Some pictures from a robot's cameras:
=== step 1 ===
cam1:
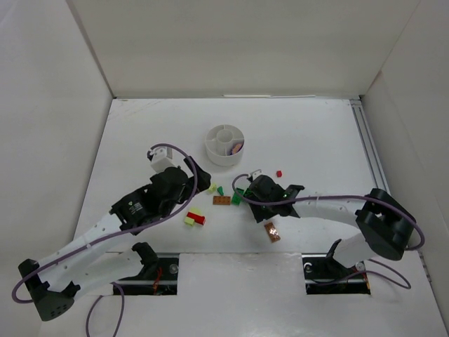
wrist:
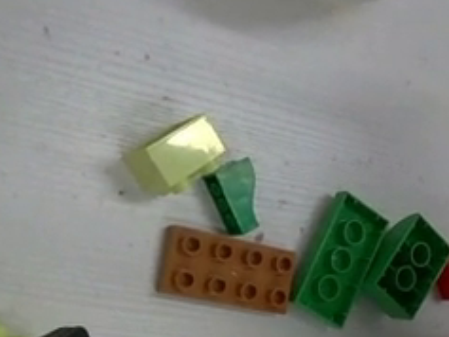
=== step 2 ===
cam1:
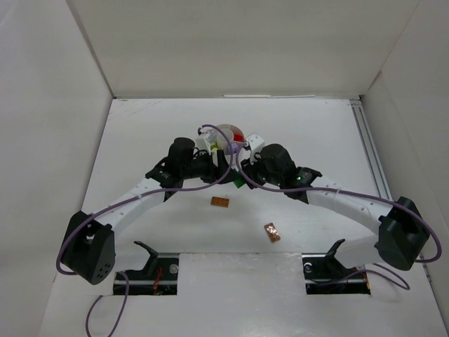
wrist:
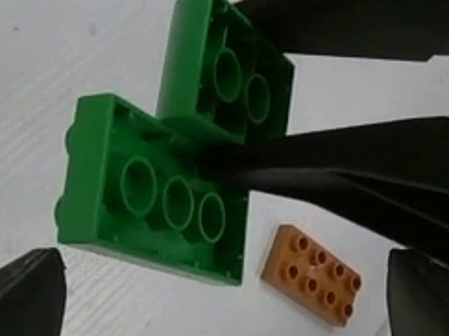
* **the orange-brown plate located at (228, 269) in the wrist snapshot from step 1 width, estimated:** 1.2 inches
